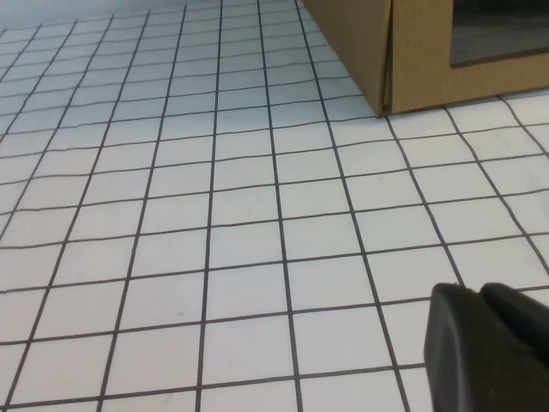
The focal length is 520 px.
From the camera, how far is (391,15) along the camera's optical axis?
1.257 ft

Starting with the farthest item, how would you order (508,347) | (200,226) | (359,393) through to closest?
(200,226) > (359,393) > (508,347)

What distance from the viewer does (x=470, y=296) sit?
0.109 metres

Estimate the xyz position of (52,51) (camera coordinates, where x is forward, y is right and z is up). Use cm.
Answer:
(65.3, -27.7, 19.9)

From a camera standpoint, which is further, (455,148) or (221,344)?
(455,148)

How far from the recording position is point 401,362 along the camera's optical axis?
0.261 meters

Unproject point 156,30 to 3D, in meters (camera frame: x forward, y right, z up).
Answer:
(0.666, -0.152, 0.229)

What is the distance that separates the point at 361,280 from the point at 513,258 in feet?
0.291

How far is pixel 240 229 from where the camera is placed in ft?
1.157

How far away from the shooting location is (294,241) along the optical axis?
0.338 m

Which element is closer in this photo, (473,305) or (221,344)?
(473,305)

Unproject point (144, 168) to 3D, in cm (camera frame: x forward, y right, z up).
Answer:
(42.5, -10.7, 3.4)

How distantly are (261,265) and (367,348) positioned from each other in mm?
87

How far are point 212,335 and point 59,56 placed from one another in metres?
0.491

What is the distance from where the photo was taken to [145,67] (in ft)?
1.909

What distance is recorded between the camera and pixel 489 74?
42.4cm

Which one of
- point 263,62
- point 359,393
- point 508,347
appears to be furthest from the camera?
point 263,62

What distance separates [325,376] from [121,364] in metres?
0.108

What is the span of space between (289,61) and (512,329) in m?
0.487

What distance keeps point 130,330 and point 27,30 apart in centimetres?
59.8

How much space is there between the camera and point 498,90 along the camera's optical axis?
1.425ft

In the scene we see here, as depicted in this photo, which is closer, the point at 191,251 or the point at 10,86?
the point at 191,251

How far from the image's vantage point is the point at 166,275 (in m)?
0.326
